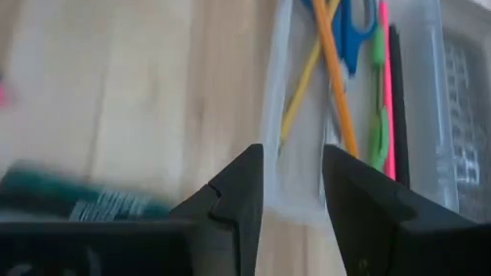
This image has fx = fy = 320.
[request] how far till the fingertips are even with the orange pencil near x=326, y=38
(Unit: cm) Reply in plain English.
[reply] The approach-axis offset between the TCP and the orange pencil near x=326, y=38 is 12.2 cm.
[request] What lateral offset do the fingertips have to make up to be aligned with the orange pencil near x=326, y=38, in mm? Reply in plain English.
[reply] Laterally, the orange pencil near x=326, y=38 lies away from the gripper tips by 31 mm right.
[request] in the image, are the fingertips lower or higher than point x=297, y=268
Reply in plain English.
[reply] In the image, the fingertips appear higher than point x=297, y=268.
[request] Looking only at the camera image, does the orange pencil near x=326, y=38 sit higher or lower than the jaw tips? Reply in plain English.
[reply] In the camera image, the orange pencil near x=326, y=38 appears higher than the jaw tips.
